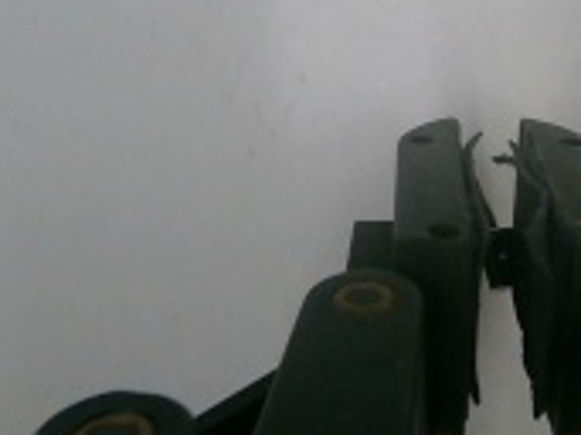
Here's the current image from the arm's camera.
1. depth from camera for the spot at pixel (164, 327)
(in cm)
13.4 cm
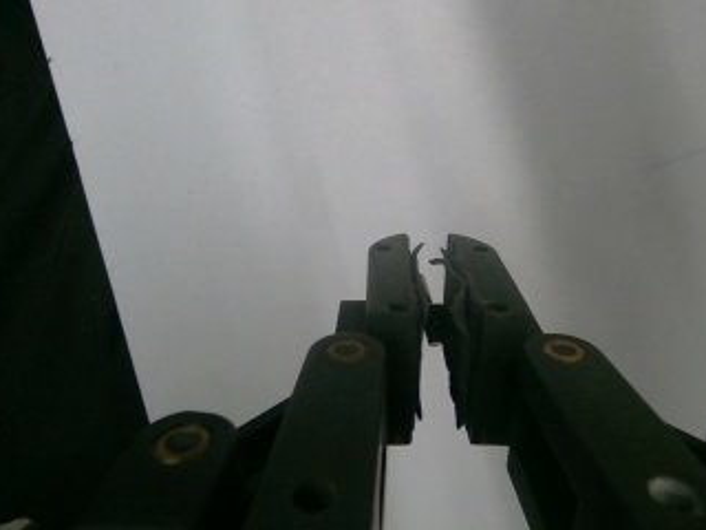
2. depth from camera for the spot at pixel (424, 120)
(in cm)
18.2 cm
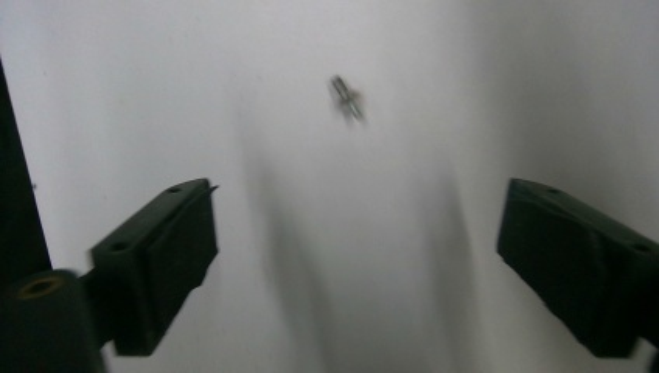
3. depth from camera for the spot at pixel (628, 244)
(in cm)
6.1 cm
